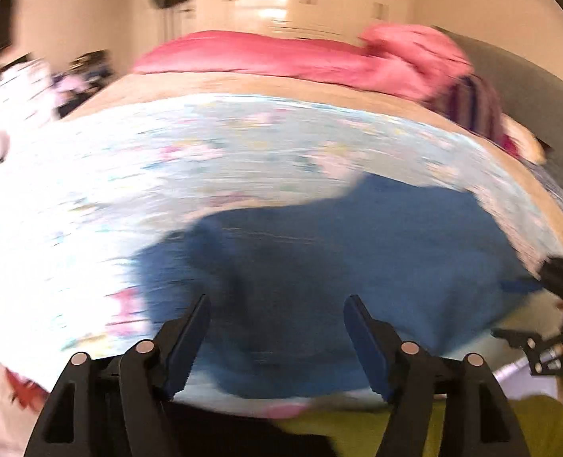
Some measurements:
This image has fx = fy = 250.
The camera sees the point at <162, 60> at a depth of 89.9 cm.
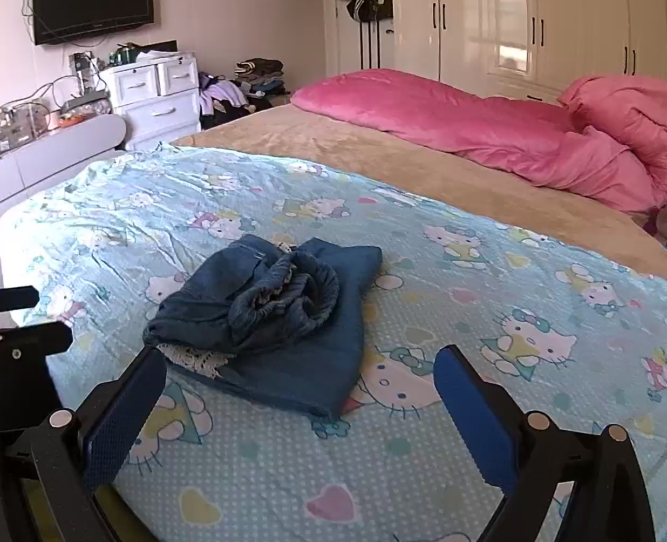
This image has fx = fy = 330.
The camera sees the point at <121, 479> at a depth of 19.2 cm.
